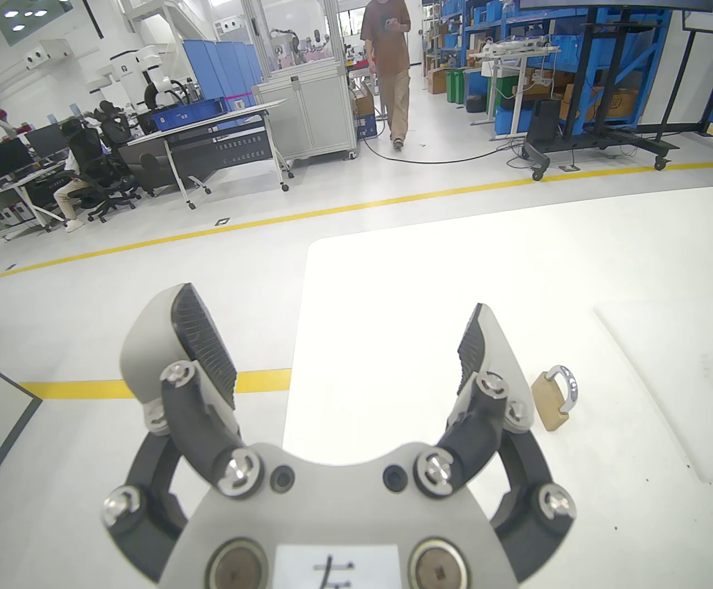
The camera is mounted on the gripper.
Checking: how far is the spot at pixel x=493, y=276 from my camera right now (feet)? Approximately 1.3 ft.
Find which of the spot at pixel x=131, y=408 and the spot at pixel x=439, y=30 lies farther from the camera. The spot at pixel x=439, y=30.
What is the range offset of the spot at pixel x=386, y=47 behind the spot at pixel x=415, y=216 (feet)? Approximately 1.5 ft.
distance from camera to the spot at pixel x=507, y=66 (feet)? Approximately 8.2 ft.
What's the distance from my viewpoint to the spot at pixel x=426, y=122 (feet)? Approximately 11.5 ft.
